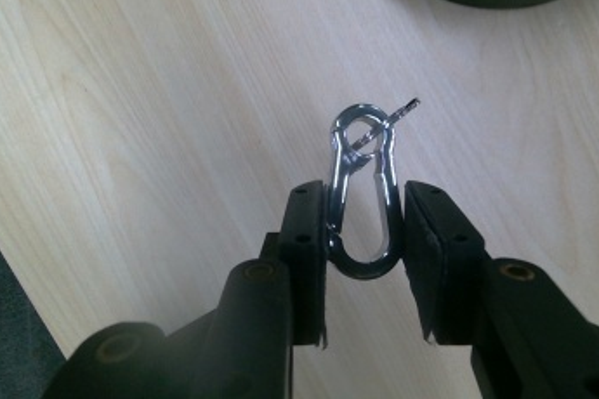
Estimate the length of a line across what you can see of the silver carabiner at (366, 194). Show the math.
Physical size ≈ 4.7 cm
Edges: (358, 278), (375, 106)
Size in pixels = sqrt((375 - 358)^2 + (278 - 106)^2) = 173 px
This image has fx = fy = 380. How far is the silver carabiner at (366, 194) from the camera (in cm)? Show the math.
Depth = focal length * physical size / size in pixels = 380 * 4.7 / 173 = 10.3 cm
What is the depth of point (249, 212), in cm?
17.7
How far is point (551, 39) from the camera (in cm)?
16.5
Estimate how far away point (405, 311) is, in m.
0.182
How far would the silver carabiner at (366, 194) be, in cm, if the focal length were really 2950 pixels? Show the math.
Depth = focal length * physical size / size in pixels = 2950 * 4.7 / 173 = 80.1 cm
